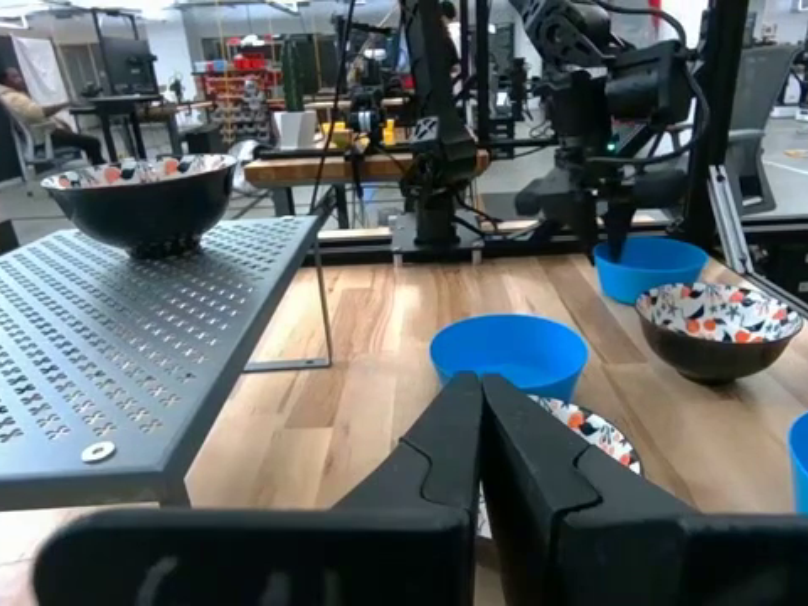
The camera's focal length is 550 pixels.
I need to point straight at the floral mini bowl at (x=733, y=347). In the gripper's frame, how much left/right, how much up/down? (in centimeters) 20.1 cm to the right / 10.4 cm down
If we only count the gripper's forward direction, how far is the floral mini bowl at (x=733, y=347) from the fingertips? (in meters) 0.260 m
